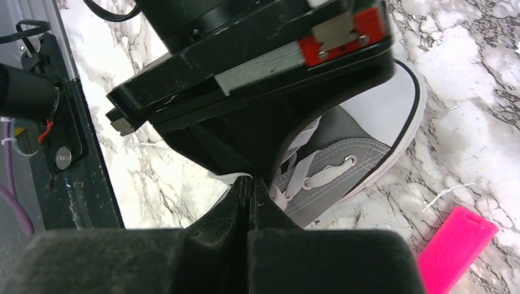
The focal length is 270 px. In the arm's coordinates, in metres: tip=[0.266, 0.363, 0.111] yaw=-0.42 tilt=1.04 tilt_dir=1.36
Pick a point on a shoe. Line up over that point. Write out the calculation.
Shoe: at (351, 145)
Spot straight below the gripper: (293, 182)
Offset right in the image ~ 0.053 m
Offset up in the image ~ 0.024 m
Image right, in the arm's axes = (cos(yaw), sin(yaw)) = (cos(-0.42), sin(-0.42)) = (0.913, -0.408)
Image up, in the arm's axes = (-sin(yaw), cos(yaw)) = (0.408, 0.913)
Move = offset right * image right + offset up * image up = 0.053 * (0.913, -0.408) + 0.024 * (0.408, 0.913) = (0.058, 0.000) m
Target = tip + move = (0.266, 0.363) + (0.058, 0.000) = (0.324, 0.363) m
Distance to move = sqrt(0.058**2 + 0.000**2) = 0.058 m
Lined up before moving (within 0.02 m)? 0.058 >= 0.02, so no
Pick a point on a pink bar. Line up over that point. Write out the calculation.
Pink bar: at (463, 237)
Spot straight below the gripper: (293, 182)
Offset right in the image ~ 0.120 m
Offset up in the image ~ -0.038 m
Image right, in the arm's axes = (cos(yaw), sin(yaw)) = (cos(-0.42), sin(-0.42)) = (0.913, -0.408)
Image up, in the arm's axes = (-sin(yaw), cos(yaw)) = (0.408, 0.913)
Move = offset right * image right + offset up * image up = 0.120 * (0.913, -0.408) + (-0.038) * (0.408, 0.913) = (0.094, -0.084) m
Target = tip + move = (0.266, 0.363) + (0.094, -0.084) = (0.360, 0.279) m
Distance to move = sqrt(0.094**2 + (-0.084)**2) = 0.126 m
Lined up before moving (within 0.02 m)? 0.126 >= 0.02, so no
